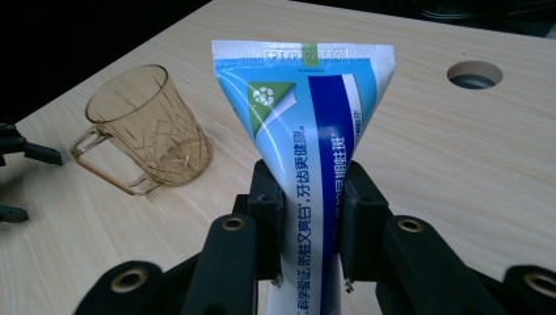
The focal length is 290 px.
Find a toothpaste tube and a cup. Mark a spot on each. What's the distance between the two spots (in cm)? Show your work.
Toothpaste tube: pixel (303, 89), depth ≈ 8.4 cm
Cup: pixel (138, 112), depth ≈ 22.3 cm
Offset across the image ≈ 11.8 cm
Depth offset = 22.3 − 8.4 = 13.9 cm
Distance = √(offset across the image² + depth offset²) = √(11.8² + 13.9²) = 18.2 cm
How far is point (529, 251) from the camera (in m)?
0.18
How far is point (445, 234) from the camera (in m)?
0.20
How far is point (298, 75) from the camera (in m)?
0.09
